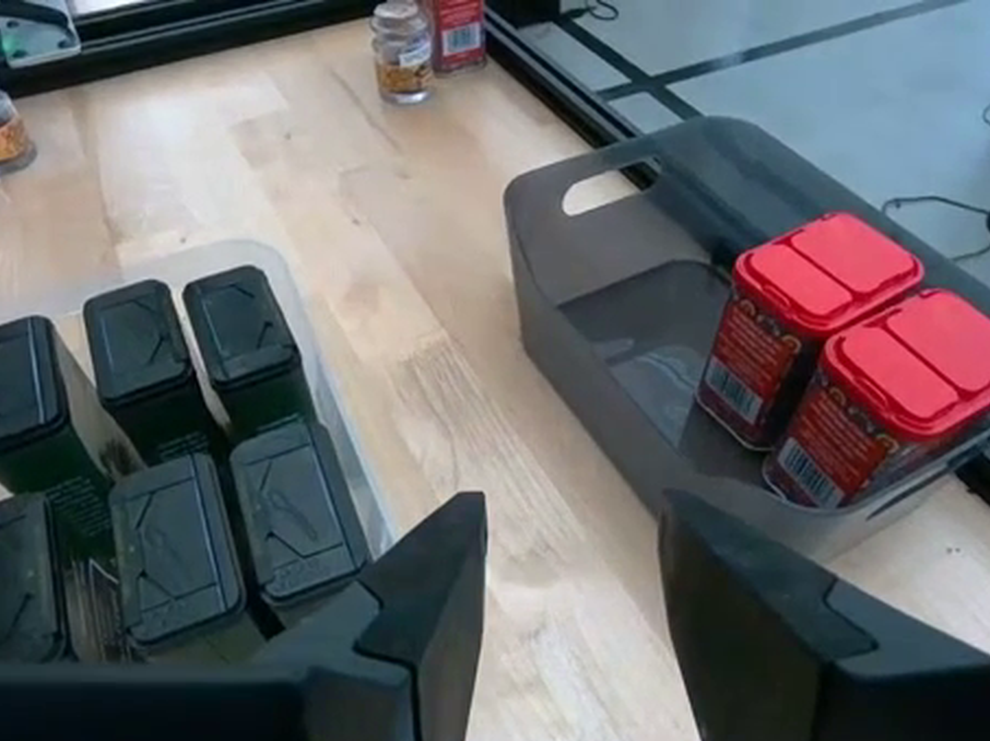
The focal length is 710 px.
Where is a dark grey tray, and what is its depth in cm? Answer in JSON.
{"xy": [619, 283], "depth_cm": 38.9}
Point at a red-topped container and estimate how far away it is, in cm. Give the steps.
Location: (833, 272)
Endpoints: (704, 406), (868, 227)
Size in the image = √((868 − 704)² + (406 − 227)²) = 243 px
Physical size ≈ 9.9 cm
Depth = focal length × physical size / size in the image = 710 × 9.9 / 243 = 28.9 cm
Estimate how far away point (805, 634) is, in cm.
6.3
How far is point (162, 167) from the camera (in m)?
0.462
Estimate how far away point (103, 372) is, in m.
0.236
